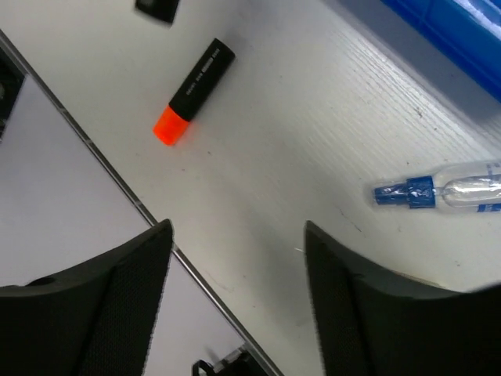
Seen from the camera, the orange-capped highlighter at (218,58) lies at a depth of 0.261 metres.
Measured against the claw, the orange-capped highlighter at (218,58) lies left.
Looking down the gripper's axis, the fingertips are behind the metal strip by 0.271 metres.
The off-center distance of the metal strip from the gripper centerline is 0.274 metres left.
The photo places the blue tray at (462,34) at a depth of 0.180 metres.
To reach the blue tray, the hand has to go right.
